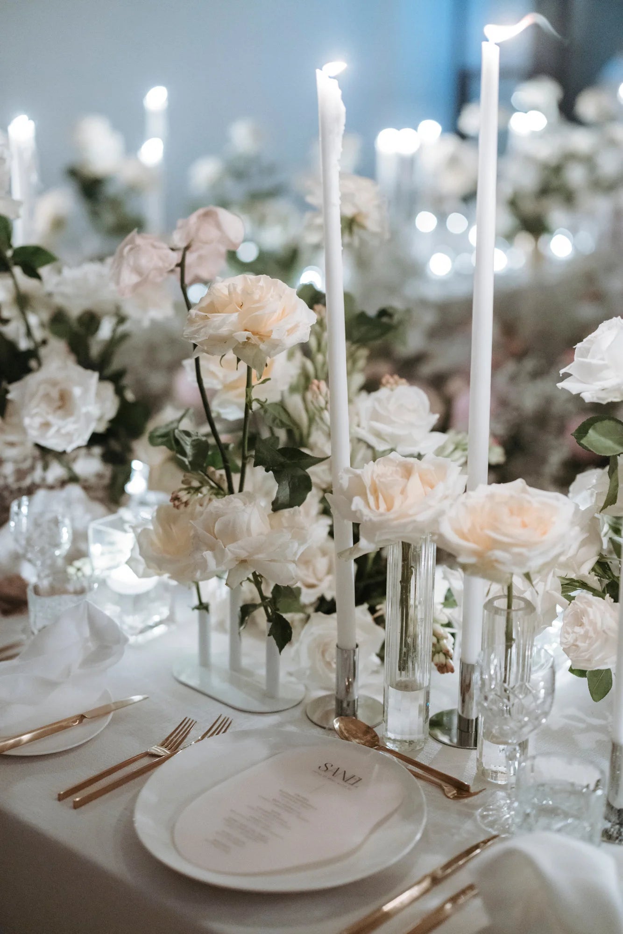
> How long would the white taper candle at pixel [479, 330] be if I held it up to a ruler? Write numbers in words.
Fifty-three centimetres
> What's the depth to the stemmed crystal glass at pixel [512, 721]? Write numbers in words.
One hundred five centimetres
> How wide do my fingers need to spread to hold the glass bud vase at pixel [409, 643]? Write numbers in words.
Four centimetres
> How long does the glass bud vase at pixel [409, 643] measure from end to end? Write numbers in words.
Nineteen centimetres
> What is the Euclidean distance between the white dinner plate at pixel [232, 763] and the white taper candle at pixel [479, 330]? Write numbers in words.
Forty-three centimetres
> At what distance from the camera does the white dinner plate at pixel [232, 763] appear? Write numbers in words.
One hundred twelve centimetres
